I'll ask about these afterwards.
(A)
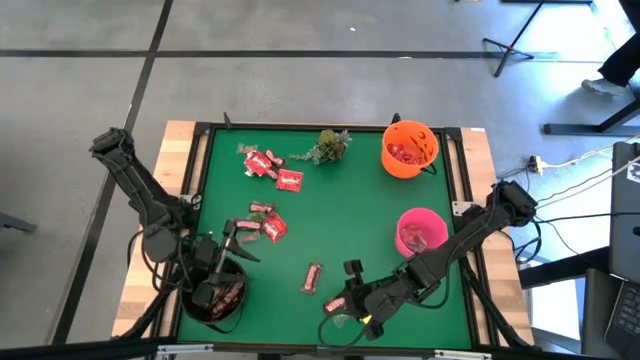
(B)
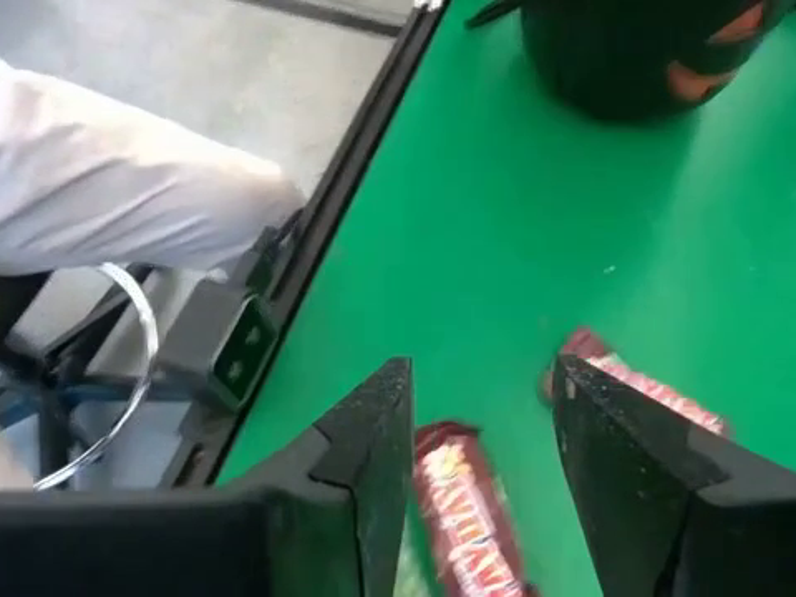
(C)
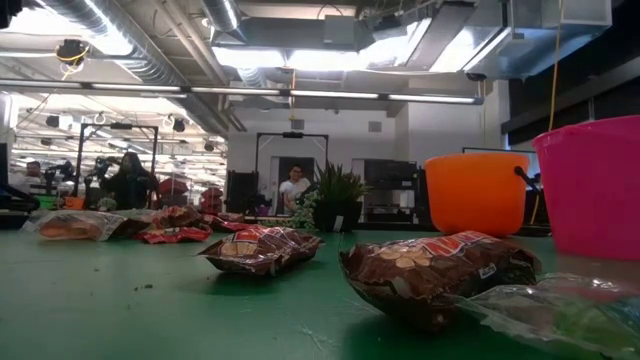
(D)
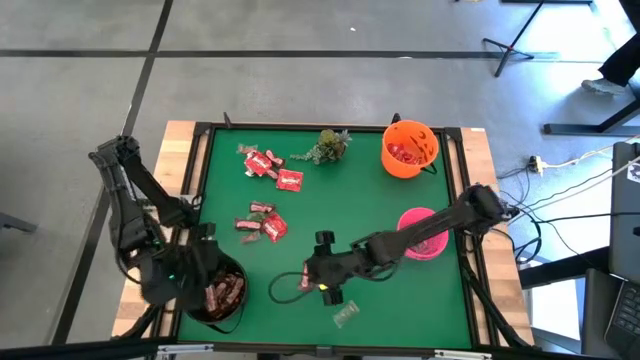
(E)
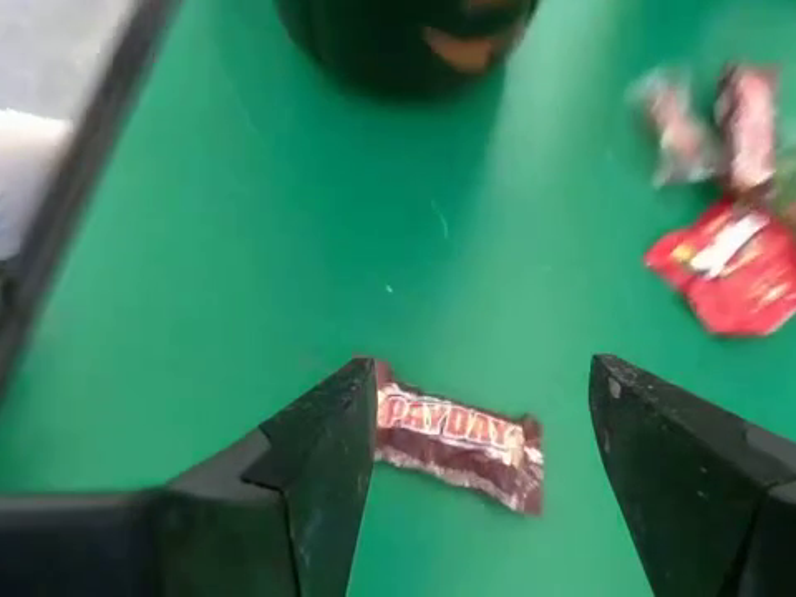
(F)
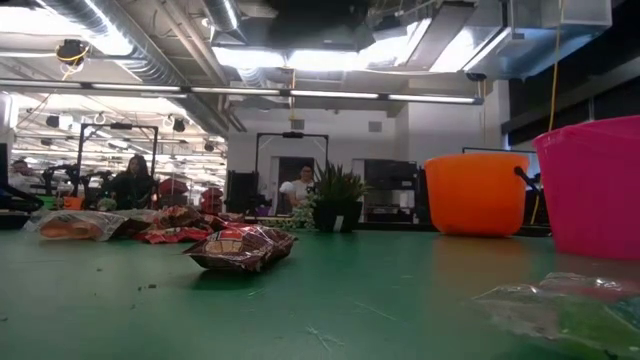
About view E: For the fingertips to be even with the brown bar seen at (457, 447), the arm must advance 10.2 cm.
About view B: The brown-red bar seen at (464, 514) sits 13.5 cm from the gripper's fingertips.
